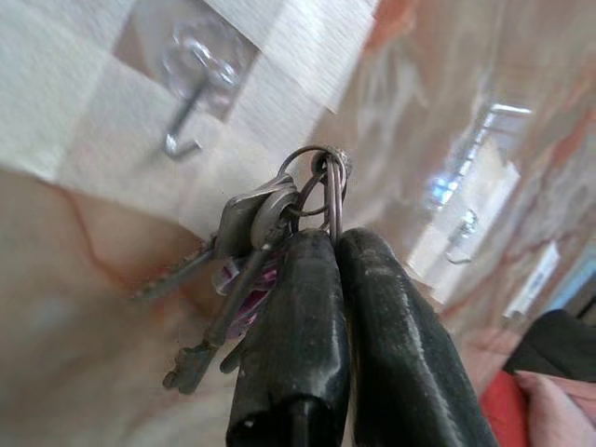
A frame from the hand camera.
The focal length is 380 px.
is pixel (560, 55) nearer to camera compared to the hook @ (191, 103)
no
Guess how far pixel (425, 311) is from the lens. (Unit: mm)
65 mm
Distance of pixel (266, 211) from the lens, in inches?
4.3 in
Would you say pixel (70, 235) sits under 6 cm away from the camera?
no
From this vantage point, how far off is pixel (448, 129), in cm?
18.0 cm
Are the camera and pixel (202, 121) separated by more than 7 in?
no
